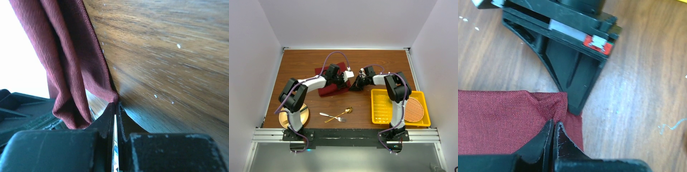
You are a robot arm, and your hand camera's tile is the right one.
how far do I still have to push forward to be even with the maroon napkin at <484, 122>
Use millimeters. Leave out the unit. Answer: 20
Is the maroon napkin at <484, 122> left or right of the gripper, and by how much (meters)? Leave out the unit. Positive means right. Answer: -0.083
